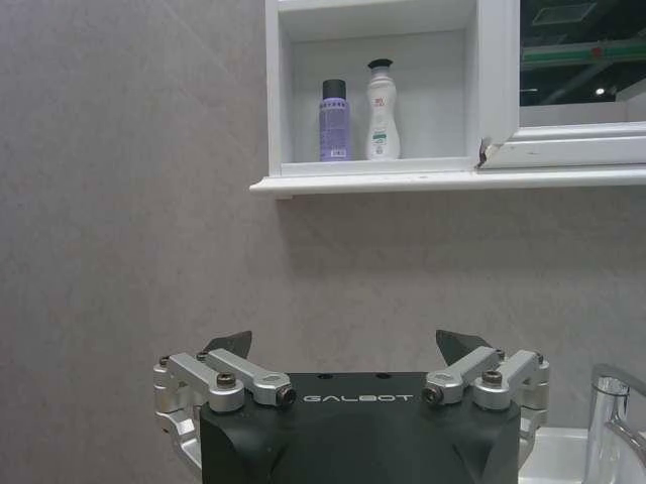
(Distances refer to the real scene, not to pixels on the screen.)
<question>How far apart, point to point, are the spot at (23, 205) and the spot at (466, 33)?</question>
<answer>The vector from the spot at (23, 205) to the spot at (466, 33) has a length of 78.9 centimetres.</answer>
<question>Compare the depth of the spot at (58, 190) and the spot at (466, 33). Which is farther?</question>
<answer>From the camera's viewpoint, the farther of the spot at (58, 190) and the spot at (466, 33) is the spot at (58, 190).</answer>
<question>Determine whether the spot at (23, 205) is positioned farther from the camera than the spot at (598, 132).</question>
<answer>yes</answer>
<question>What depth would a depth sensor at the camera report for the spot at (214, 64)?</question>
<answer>From the viewpoint of this photo, the spot at (214, 64) is 65.3 centimetres away.</answer>
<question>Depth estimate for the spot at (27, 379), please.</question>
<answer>Looking through the camera, the spot at (27, 379) is about 70.7 centimetres away.</answer>
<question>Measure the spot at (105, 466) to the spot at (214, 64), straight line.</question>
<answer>Measured in 3D, the distance from the spot at (105, 466) to the spot at (214, 64) is 72.9 centimetres.</answer>
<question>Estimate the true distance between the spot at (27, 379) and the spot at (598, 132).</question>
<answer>Measured point to point, the spot at (27, 379) and the spot at (598, 132) are 97.6 centimetres apart.</answer>
